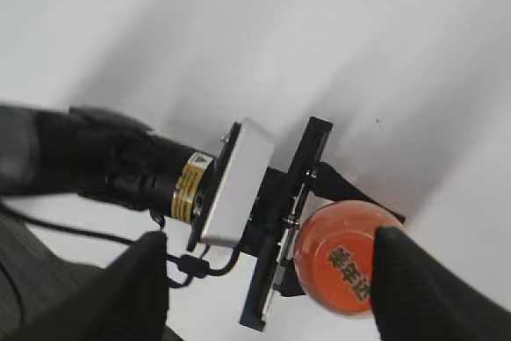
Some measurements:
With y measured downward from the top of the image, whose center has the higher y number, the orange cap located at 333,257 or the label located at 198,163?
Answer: the orange cap
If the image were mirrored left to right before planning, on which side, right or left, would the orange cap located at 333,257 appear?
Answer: left
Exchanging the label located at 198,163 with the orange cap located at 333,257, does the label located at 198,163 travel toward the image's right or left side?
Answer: right
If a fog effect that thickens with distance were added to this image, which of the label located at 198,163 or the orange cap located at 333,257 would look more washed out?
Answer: the label
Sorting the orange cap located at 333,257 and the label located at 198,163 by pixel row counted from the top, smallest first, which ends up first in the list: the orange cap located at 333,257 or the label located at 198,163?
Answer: the label
